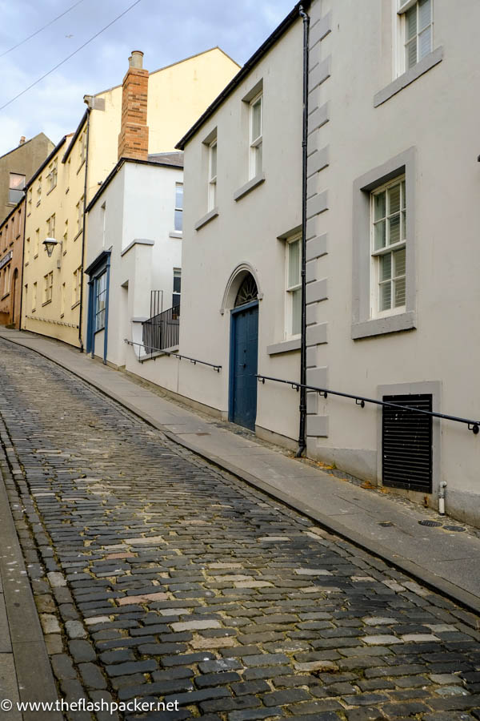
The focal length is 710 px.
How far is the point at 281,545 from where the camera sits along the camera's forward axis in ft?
21.2

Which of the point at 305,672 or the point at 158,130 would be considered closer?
the point at 305,672

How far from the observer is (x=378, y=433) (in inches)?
358

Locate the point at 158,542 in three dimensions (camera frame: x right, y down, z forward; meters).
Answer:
(-0.71, 1.57, 6.15)

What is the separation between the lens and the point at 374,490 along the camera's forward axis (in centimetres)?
895

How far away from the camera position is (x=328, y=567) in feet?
19.3

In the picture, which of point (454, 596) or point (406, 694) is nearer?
point (406, 694)

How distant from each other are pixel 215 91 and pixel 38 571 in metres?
27.3

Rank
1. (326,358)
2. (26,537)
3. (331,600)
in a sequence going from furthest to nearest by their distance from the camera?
(326,358)
(26,537)
(331,600)

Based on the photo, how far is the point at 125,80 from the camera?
25.3 meters

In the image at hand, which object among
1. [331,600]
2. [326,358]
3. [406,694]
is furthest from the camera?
[326,358]

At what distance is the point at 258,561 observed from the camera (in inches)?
231

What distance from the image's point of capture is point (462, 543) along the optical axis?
6.75m

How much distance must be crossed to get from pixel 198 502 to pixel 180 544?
64.6 inches

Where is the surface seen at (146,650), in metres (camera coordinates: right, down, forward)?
(-0.53, 1.66, 4.07)

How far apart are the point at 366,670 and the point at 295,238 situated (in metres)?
8.96

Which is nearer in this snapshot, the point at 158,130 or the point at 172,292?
the point at 172,292

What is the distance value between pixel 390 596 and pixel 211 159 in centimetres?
1284

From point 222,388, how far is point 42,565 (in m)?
9.27

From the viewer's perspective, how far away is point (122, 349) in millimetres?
22906

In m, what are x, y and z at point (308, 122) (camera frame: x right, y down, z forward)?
(1.08, -3.75, 11.29)

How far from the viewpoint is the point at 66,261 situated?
33.4 meters

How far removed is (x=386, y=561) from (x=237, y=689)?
9.18ft
